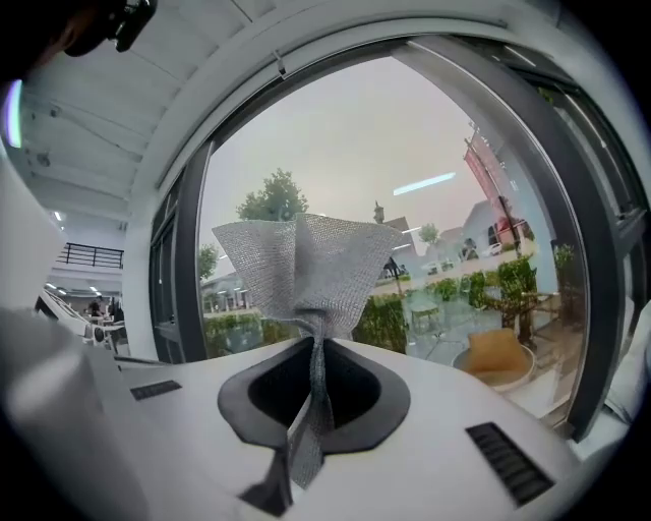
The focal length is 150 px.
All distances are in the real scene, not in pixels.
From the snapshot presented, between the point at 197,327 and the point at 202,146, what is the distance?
1.252 m

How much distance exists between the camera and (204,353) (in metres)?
0.611

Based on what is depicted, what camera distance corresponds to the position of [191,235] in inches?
27.77

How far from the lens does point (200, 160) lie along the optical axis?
0.793m

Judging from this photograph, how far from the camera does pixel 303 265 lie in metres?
0.103

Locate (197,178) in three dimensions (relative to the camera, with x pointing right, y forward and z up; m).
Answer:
(-0.842, 0.772, 0.558)

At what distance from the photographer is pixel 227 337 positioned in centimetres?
67.7

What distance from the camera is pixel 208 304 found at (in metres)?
0.709

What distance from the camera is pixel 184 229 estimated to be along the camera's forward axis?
26.43 inches

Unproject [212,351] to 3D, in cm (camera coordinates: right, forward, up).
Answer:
(-60.4, 64.6, -47.9)

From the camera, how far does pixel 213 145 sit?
0.879 m

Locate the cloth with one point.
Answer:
(305,270)
